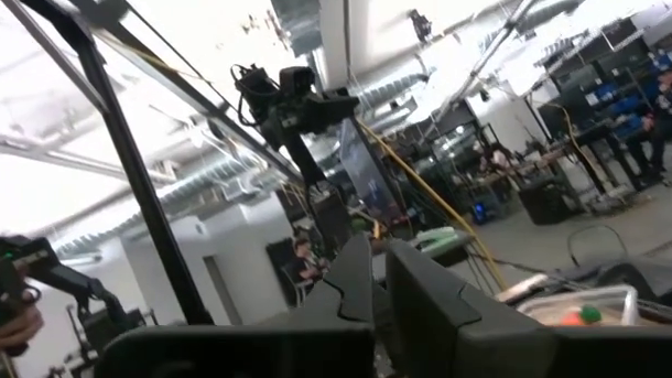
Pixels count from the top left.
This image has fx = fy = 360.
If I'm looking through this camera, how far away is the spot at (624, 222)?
approx. 350.6 centimetres
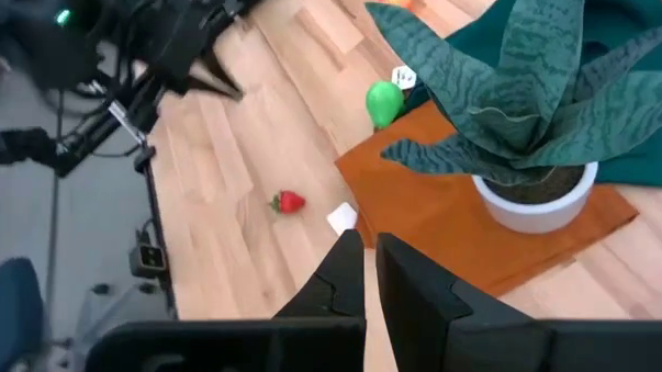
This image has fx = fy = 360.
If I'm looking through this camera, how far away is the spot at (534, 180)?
approx. 26.3 centimetres
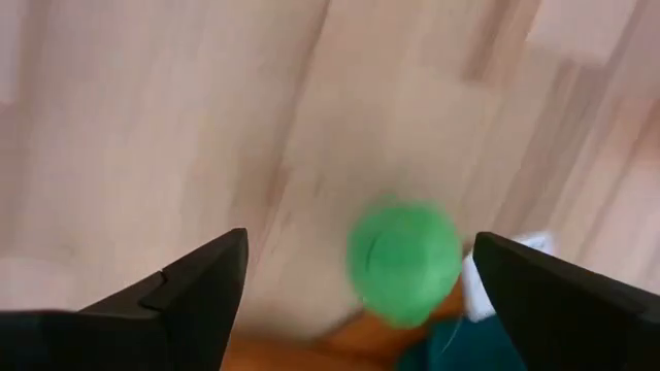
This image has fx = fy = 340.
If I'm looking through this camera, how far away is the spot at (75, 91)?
approx. 16.5 centimetres
